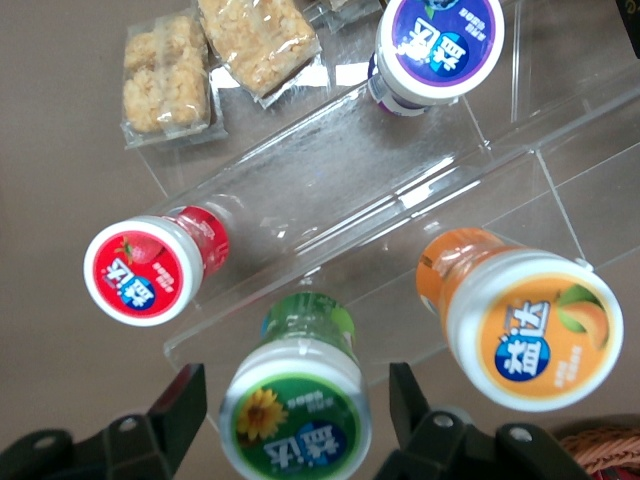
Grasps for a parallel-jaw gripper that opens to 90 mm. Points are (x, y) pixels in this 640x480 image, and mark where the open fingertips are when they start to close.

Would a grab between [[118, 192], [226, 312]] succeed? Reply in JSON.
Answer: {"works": true}

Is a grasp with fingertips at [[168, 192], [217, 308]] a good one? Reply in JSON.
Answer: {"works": true}

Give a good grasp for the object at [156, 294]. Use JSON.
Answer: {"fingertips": [[128, 201], [197, 319]]}

